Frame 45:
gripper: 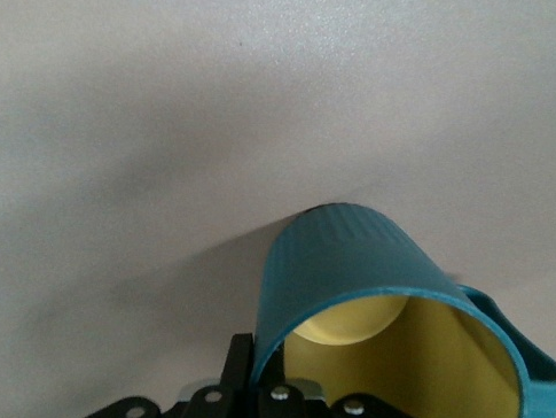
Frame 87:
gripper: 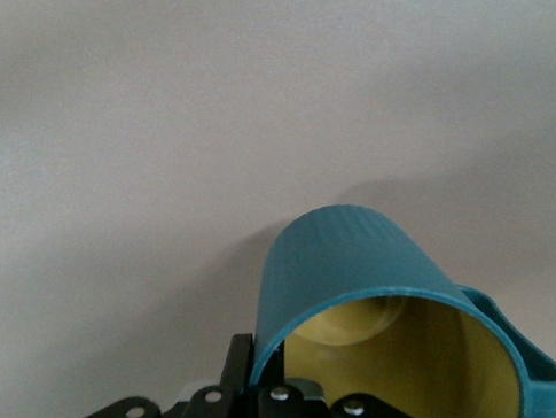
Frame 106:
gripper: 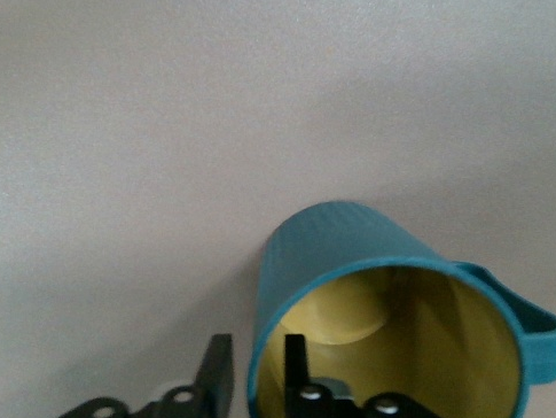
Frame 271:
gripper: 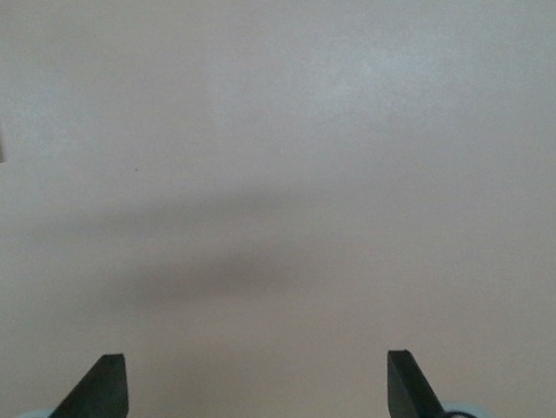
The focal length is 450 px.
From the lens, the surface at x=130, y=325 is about 63.0 cm away.
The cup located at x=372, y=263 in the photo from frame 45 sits 14.0 cm from the camera.
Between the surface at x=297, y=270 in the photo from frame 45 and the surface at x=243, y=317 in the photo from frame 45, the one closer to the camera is the surface at x=297, y=270 in the photo from frame 45.
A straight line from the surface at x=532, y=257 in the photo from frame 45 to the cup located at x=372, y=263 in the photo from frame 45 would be 13.6 cm long.
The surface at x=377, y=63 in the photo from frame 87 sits 25.4 cm from the camera.
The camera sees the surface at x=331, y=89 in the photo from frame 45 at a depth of 19.5 cm.
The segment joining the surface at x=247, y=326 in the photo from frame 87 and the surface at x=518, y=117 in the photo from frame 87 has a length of 21.4 cm.
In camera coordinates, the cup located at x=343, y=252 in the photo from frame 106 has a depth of 13.9 cm.
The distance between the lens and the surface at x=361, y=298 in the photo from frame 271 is 60.5 cm.
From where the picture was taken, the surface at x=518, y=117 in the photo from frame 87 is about 26.3 cm away.
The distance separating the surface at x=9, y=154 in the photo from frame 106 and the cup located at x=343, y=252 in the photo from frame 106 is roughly 15.9 cm.
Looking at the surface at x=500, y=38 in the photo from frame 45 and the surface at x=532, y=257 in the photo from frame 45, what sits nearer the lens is the surface at x=500, y=38 in the photo from frame 45.
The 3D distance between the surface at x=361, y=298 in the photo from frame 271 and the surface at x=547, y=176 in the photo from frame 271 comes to 29.0 cm.
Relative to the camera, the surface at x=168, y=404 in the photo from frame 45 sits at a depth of 24.0 cm.
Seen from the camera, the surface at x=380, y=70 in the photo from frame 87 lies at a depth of 25.5 cm.
